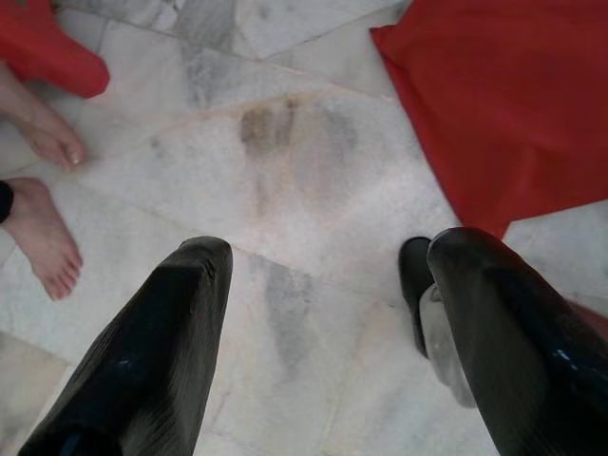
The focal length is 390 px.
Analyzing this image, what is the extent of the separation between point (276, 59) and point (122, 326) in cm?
67.3

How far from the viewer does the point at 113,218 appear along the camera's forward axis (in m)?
0.707

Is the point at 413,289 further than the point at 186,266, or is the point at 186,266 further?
the point at 413,289

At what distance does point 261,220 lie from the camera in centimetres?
65.7

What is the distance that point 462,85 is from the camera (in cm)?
47.8

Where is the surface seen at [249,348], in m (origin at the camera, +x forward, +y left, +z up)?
(0.656, 0.092, -0.207)

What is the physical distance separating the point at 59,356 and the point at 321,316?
511mm

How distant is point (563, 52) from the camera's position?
364 millimetres

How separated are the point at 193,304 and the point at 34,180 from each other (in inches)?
32.44

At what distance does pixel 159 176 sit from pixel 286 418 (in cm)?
47.8

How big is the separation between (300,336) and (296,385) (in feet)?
0.270

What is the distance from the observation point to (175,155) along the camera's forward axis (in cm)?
68.6

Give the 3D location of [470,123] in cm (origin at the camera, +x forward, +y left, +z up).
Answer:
(48.5, -21.4, 13.3)

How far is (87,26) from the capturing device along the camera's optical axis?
2.366 ft

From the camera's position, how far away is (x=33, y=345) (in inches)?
28.94

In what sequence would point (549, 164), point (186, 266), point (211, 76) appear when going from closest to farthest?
point (186, 266) → point (549, 164) → point (211, 76)

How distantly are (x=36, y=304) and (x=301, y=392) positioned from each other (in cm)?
53.4

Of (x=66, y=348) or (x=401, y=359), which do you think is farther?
(x=66, y=348)

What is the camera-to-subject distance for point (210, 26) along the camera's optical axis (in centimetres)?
68.0

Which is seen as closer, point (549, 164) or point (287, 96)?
point (549, 164)

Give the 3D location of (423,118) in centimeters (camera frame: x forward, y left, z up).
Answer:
(58.1, -18.3, 16.7)

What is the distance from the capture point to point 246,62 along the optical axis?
668 millimetres

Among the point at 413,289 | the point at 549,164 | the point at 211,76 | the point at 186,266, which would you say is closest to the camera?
the point at 186,266
